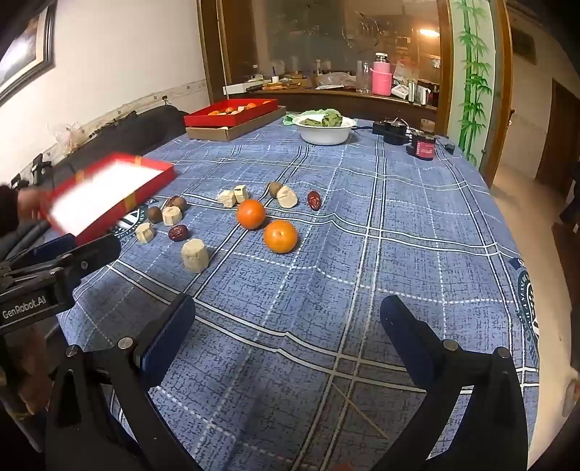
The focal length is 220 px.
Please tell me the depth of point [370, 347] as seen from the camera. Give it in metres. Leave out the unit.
0.146
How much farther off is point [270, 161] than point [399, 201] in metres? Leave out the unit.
0.128
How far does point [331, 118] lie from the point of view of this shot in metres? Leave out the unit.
0.464
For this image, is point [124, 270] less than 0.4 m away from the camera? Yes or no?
Yes.
